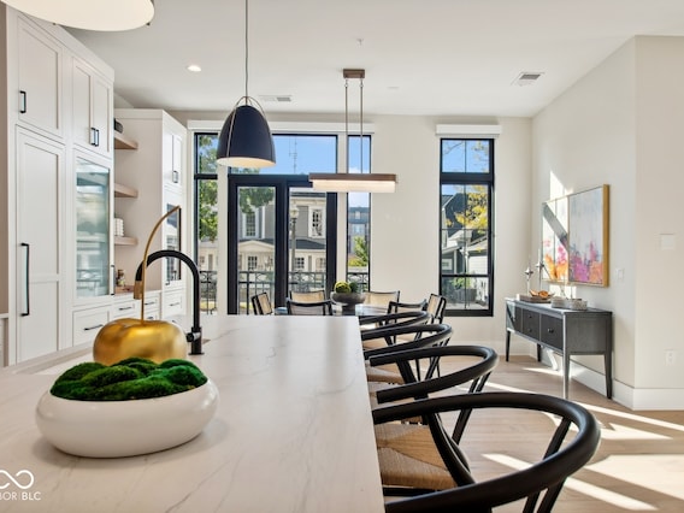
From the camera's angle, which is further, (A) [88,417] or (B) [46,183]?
(B) [46,183]

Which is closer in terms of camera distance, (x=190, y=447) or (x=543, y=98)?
(x=190, y=447)

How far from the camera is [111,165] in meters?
4.26

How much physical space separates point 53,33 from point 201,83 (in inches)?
69.1

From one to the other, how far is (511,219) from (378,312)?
2591 millimetres

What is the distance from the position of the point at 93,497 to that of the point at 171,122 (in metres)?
5.35

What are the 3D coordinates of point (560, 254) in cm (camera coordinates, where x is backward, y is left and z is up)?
(-503, -232, 2)

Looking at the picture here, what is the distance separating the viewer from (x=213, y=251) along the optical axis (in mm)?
6106

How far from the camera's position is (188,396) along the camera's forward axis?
2.49 feet

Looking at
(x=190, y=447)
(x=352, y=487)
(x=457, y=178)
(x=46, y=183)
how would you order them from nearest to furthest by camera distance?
(x=352, y=487), (x=190, y=447), (x=46, y=183), (x=457, y=178)

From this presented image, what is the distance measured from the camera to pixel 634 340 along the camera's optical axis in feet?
12.4

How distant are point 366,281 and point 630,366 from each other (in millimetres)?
3092

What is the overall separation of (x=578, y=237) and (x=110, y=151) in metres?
4.38

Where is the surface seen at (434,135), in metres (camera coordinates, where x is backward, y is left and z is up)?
(-6.03, -1.16, 1.52)

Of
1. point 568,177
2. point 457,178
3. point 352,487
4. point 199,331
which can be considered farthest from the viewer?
point 457,178

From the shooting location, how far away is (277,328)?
84.5 inches

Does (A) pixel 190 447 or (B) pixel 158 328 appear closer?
(A) pixel 190 447

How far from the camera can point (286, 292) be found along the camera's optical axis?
6108 millimetres

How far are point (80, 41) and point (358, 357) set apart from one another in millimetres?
3802

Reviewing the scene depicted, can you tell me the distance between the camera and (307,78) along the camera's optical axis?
4.80 meters

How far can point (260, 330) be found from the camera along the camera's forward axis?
2.08 m

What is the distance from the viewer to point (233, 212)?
6.07 m

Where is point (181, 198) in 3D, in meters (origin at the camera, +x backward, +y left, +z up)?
(-5.76, 1.90, 0.69)
